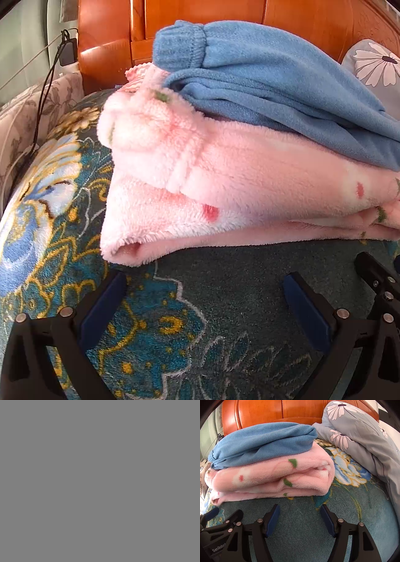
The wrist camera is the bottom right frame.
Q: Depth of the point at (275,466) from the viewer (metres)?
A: 0.084 m
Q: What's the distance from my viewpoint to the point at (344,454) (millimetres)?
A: 230 mm
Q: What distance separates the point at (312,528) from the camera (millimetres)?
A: 94 mm
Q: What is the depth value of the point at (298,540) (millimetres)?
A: 83 mm
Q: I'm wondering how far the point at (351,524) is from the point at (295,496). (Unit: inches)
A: 3.8 in
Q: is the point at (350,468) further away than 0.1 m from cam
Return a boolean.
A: True
